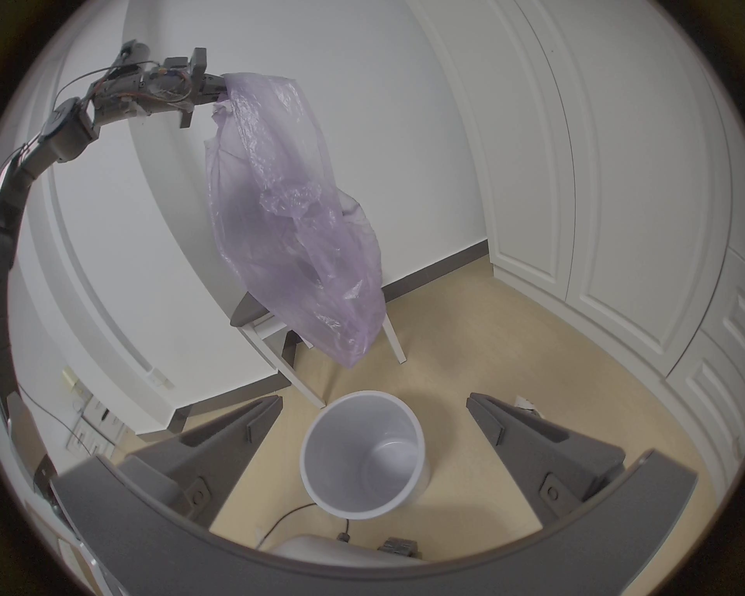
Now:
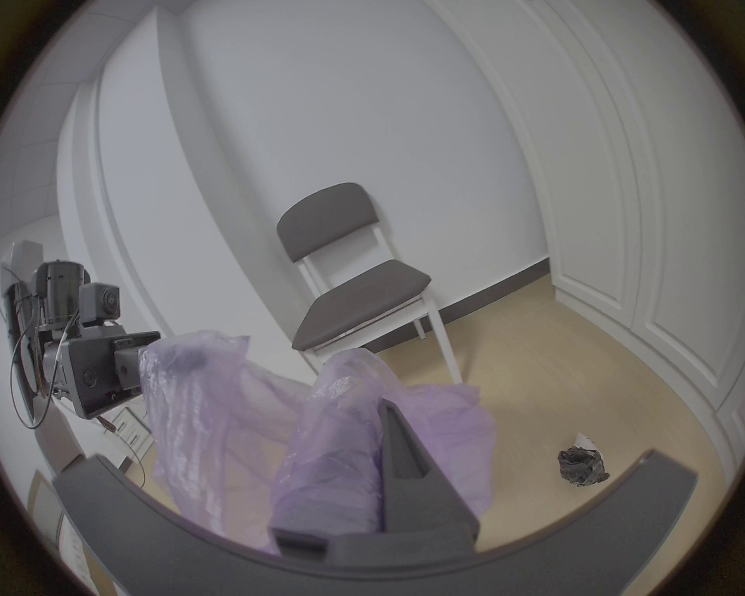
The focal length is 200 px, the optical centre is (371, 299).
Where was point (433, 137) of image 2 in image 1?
[379, 119]
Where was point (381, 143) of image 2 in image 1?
[327, 122]
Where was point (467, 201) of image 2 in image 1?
[410, 182]
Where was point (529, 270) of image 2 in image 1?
[468, 250]
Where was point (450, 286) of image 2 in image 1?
[392, 263]
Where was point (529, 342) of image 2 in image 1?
[467, 315]
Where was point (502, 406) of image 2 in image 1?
[442, 375]
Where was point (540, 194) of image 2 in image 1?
[479, 177]
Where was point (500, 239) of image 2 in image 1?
[441, 220]
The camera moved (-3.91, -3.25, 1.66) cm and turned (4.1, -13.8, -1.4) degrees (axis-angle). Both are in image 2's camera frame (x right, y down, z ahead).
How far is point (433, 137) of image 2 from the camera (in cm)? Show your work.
Match in image 1: (379, 119)
Lens distortion: too large to triangulate
Depth by eye ≈ 66.0 cm
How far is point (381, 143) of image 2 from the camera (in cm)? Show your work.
Match in image 1: (327, 122)
Lens distortion: too large to triangulate
Depth by eye ≈ 67.5 cm
